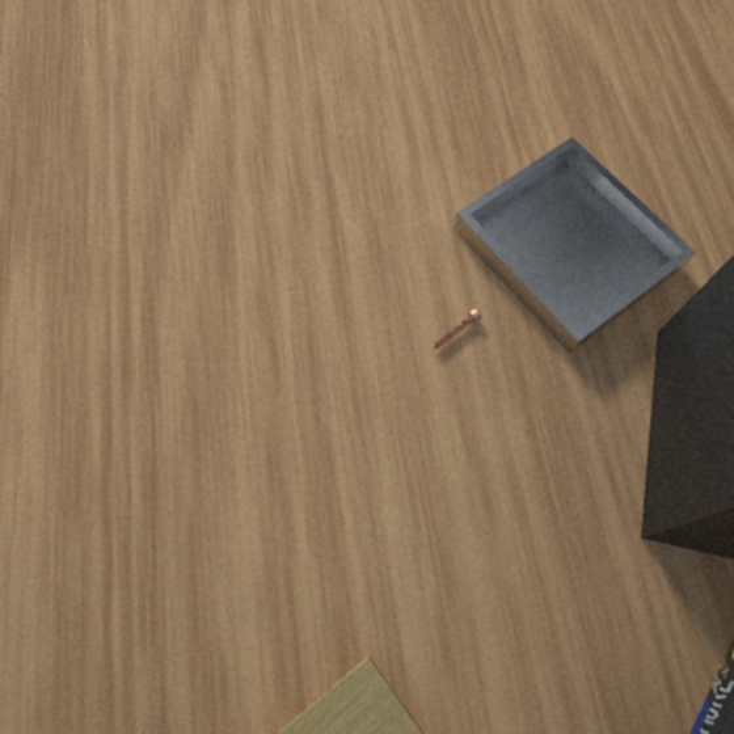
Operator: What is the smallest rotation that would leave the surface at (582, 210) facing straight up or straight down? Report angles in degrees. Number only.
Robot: 0
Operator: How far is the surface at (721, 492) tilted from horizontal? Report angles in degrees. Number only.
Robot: 90
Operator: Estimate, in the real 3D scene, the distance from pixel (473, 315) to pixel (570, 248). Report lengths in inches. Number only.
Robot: 2.2
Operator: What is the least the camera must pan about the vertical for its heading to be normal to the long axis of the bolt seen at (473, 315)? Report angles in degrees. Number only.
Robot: 39
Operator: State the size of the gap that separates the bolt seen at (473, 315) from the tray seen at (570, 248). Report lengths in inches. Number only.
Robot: 0.8
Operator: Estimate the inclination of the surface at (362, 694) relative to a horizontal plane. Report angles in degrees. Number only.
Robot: 0
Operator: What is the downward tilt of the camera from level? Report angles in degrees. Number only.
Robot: 69
